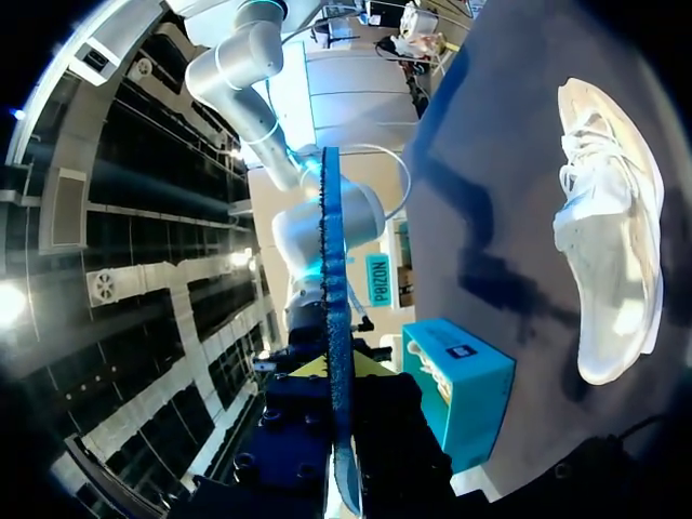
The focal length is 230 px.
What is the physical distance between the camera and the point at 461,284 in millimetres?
531

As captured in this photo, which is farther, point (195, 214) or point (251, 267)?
point (251, 267)

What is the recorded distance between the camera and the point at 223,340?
19.359 ft

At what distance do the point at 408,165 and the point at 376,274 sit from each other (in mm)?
1055

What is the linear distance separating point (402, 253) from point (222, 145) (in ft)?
23.136

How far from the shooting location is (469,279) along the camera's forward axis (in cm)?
48.4

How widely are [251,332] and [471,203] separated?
8122 mm

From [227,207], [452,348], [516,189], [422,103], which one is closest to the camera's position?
[516,189]

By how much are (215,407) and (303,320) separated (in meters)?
7.099

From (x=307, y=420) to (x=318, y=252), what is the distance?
30.7 cm

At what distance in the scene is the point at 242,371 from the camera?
651.4 centimetres

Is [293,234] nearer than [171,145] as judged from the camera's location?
Yes

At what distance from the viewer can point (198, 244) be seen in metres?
5.341

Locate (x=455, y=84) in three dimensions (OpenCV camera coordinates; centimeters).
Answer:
(25.4, -40.9, 35.0)

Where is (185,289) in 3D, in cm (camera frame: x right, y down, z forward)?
(-400.0, 60.9, 476.4)

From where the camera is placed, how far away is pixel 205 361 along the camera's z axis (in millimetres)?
5033

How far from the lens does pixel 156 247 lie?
392.8cm

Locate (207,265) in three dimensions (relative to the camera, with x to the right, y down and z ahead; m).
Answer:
(-3.856, 0.008, 5.643)

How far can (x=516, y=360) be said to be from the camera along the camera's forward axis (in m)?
0.300

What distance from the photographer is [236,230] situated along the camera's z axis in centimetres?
699.6

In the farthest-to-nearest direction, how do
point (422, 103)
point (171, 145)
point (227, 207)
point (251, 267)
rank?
point (251, 267)
point (227, 207)
point (171, 145)
point (422, 103)

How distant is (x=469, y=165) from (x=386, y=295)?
1.455m

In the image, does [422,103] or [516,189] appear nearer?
[516,189]
